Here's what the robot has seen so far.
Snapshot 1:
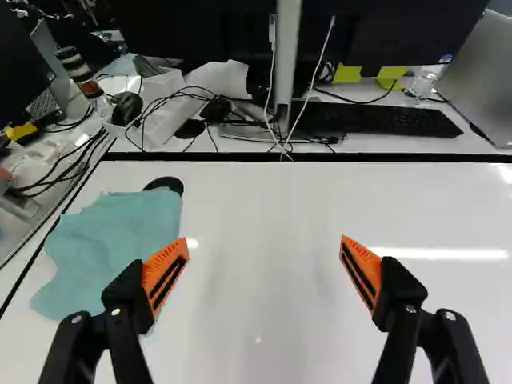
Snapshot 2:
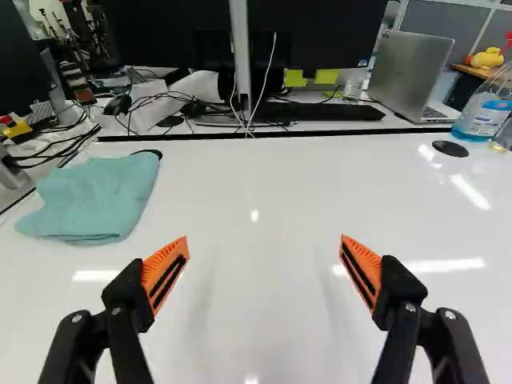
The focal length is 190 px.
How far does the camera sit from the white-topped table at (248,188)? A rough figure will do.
0.39 metres

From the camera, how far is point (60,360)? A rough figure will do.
0.08 metres

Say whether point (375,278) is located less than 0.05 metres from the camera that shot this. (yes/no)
no

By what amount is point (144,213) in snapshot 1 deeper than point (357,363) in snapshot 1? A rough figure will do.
0.11 metres

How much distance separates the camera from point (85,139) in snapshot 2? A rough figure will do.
0.60 metres

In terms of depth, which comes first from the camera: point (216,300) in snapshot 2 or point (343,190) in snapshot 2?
point (216,300) in snapshot 2

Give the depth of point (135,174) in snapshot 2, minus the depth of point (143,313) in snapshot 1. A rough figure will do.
0.28 metres

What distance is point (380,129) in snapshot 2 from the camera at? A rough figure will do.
0.60 metres

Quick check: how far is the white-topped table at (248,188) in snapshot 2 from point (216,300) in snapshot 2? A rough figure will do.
0.22 metres

